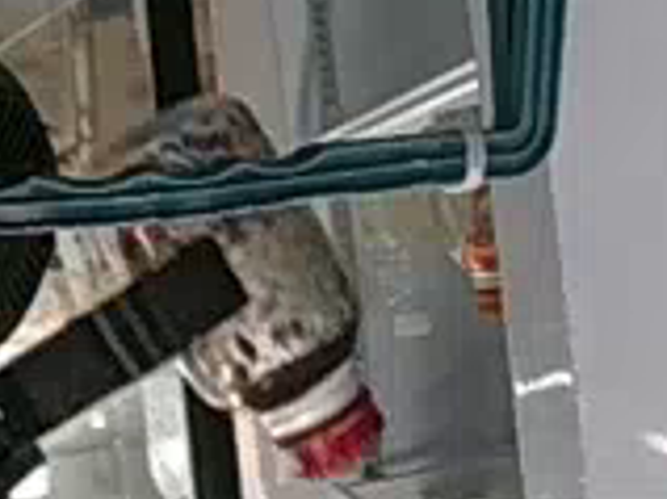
### Judging by depth only, is the spot at (98, 463) nearer to the viewer than the spot at (597, 262)? (Y/N)
N

### How much is the distance from the spot at (597, 262) to the spot at (98, 463)? Answer in centimeters.
My estimate is 60.5 centimeters.

### quick q: the spot at (635, 413) under 60 centimeters from the cam? (Y/N)
Y

### What depth does the camera see the spot at (409, 44) at? Answer in centimeters.
Maybe 71.2 centimeters.

### Can you tell me which is farther away, the spot at (652, 136) or the spot at (421, 249)?
It would be the spot at (421, 249).

